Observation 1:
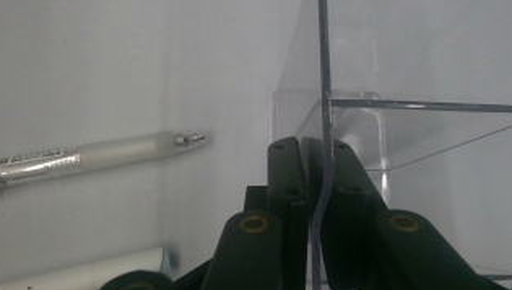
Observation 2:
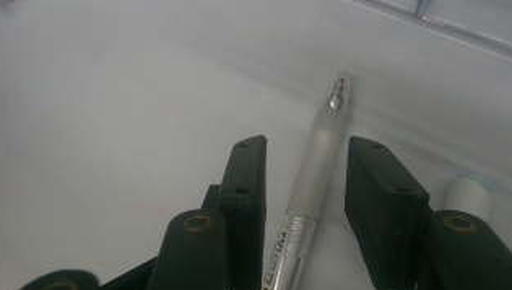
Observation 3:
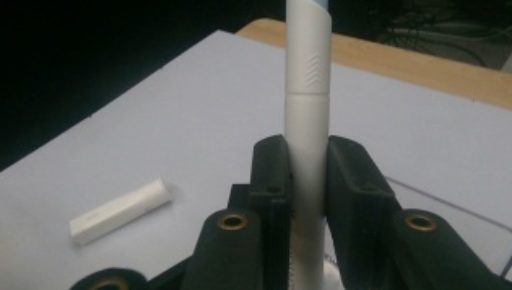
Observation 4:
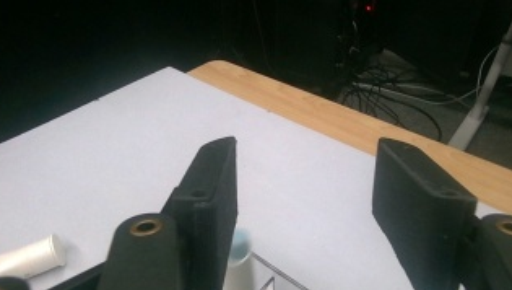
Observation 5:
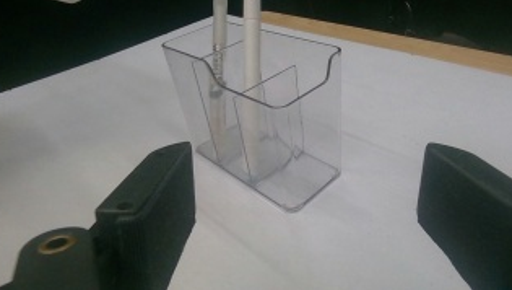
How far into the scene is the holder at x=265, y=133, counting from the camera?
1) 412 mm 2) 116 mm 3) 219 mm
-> 3
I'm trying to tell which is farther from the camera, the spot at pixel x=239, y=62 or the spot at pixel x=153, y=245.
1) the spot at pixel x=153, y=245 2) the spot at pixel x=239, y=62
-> 2
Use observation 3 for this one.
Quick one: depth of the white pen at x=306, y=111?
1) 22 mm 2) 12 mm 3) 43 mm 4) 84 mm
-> 4
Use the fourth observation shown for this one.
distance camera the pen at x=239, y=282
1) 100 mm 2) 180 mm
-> 2
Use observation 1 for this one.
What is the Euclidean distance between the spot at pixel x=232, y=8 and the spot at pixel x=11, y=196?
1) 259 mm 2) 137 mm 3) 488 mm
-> 2
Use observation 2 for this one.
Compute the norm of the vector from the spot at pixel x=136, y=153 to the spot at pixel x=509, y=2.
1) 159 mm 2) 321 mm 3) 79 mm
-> 1
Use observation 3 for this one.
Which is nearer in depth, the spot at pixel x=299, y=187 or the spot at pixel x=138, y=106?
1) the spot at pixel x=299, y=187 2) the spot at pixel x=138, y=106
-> 1
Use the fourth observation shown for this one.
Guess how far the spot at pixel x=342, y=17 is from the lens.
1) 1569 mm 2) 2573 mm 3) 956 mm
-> 1
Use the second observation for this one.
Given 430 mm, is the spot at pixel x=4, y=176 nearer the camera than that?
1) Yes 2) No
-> 1
